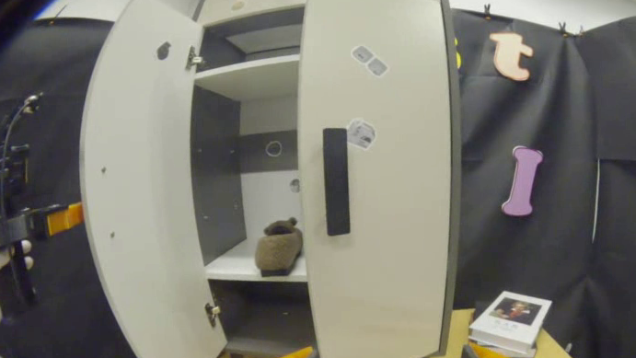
the spot at pixel x=130, y=274 distance from viewpoint (m): 0.345
distance the spot at pixel x=130, y=274 to the spot at pixel x=329, y=340 (m): 0.329
the spot at pixel x=152, y=318 camera distance (m): 0.358
depth to the spot at pixel x=381, y=281 (m): 0.423
distance from the spot at pixel x=492, y=97 to the spot at pixel x=182, y=94 (m): 1.023
closer: the spot at pixel x=334, y=18 or the spot at pixel x=182, y=94: spot at pixel x=334, y=18
estimated depth of the spot at pixel x=329, y=340 (m): 0.390
